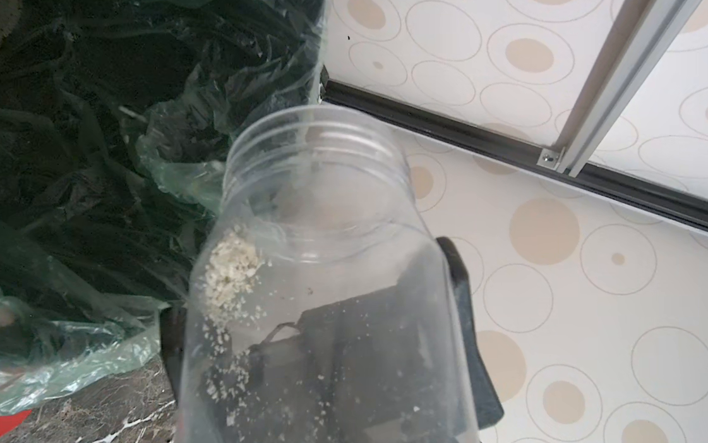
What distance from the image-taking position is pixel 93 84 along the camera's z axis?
24.3 cm

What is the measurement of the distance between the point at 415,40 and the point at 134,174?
1.649 feet

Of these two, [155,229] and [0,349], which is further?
[155,229]

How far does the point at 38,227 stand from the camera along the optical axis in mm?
187

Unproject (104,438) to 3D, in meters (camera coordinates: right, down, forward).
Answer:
(-0.334, 0.272, 0.530)

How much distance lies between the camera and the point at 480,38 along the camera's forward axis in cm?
56.1

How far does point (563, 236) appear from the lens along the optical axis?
71.4 centimetres

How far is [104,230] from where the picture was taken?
193mm

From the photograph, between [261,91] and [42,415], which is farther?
[42,415]

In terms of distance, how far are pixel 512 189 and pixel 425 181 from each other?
0.148 metres

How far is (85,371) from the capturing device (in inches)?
5.45

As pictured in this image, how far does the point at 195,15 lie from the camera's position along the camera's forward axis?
0.730ft

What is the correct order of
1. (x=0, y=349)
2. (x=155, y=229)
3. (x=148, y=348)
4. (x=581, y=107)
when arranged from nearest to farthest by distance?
(x=0, y=349), (x=148, y=348), (x=155, y=229), (x=581, y=107)

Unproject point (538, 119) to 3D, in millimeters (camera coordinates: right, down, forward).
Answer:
(275, -141, 666)

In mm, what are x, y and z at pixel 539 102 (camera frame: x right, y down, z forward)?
(260, -155, 627)

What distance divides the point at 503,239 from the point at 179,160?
0.631 m

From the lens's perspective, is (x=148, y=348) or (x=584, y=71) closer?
(x=148, y=348)

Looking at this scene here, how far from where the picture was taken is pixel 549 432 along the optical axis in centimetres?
64.4

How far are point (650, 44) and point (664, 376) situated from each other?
0.465 meters

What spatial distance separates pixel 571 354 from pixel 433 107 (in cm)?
43.8

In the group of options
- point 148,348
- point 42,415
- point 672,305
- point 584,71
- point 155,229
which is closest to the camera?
point 148,348

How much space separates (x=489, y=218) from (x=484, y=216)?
0.010 meters

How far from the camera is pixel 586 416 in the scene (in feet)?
2.101
